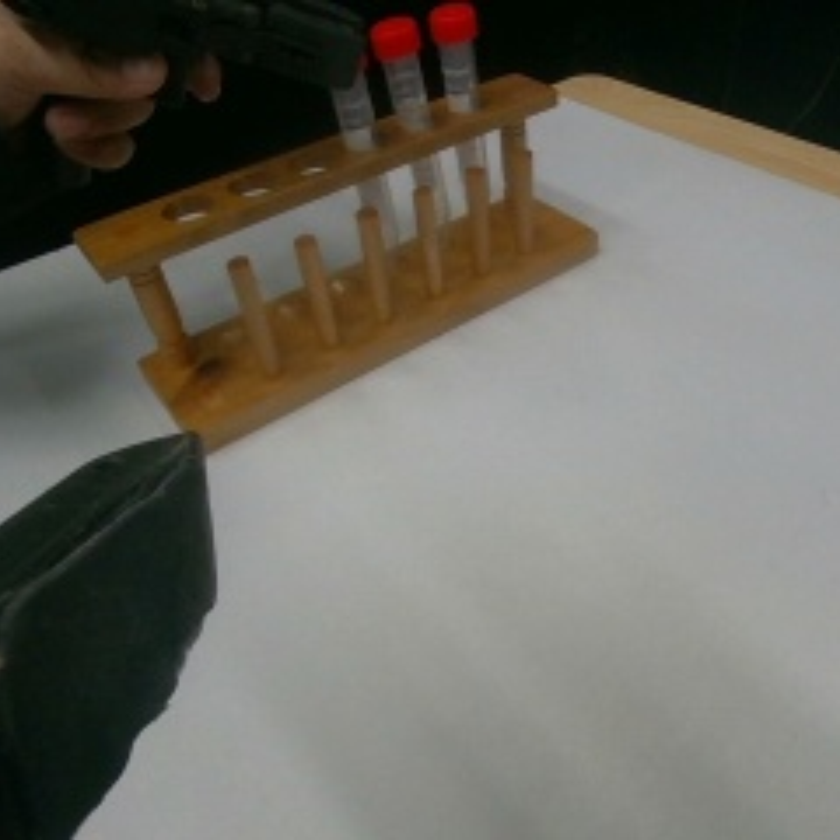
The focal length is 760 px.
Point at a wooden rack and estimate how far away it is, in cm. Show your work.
Pixel: (232, 376)
Edge pixels: (154, 335), (527, 149)
Span in the image = √((527 - 154)² + (335 - 149)²) = 417 px
True span ≈ 20.8 cm
Distance from the camera = focal length · true span / span in the image = 760 · 20.8 / 417 = 37.9 cm
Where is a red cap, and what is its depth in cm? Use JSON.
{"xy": [397, 43], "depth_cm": 33.6}
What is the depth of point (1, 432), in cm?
35.0
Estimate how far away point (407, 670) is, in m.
0.254
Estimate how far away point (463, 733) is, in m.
0.237
